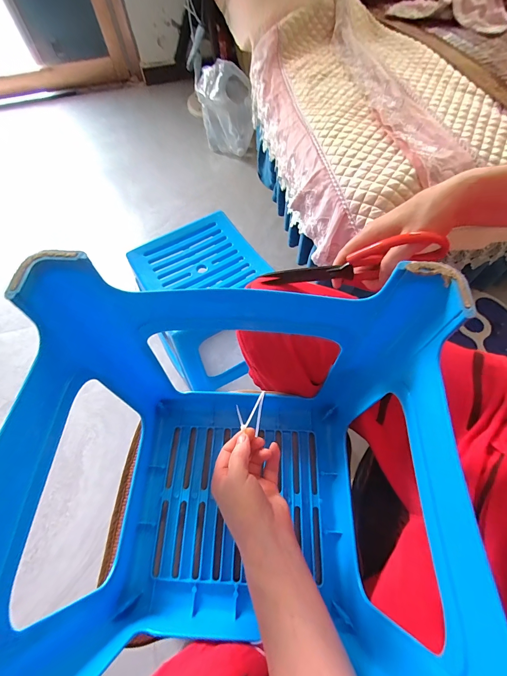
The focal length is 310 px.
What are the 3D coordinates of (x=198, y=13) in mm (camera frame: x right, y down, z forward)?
(-226, -1339, 1275)

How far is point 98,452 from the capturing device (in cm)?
79.6

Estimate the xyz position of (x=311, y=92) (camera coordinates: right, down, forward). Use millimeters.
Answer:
(147, -623, 782)

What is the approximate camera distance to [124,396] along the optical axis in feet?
1.239

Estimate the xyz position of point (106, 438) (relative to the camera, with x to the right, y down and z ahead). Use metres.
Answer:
(-0.389, 0.265, 0.815)

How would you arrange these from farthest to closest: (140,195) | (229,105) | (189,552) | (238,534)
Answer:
1. (140,195)
2. (229,105)
3. (189,552)
4. (238,534)

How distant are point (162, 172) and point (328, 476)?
1402 millimetres

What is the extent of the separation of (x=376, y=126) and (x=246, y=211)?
695 mm

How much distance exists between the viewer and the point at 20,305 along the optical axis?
8.94 inches

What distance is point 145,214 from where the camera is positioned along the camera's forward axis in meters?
1.300

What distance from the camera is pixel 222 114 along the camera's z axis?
4.052ft

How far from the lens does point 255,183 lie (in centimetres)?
128.7

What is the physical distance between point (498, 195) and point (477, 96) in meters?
0.653

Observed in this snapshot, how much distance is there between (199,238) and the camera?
0.732 m

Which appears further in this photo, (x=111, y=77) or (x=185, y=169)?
(x=111, y=77)

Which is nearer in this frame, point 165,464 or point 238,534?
point 238,534

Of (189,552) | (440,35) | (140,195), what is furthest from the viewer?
(140,195)

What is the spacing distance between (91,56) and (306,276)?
7.312ft

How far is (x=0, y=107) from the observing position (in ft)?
5.526

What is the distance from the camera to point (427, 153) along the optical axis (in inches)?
24.18

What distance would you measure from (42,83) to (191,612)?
8.264 feet

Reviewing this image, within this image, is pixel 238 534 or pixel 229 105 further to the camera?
pixel 229 105

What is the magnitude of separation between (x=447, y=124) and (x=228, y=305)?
70.9 cm
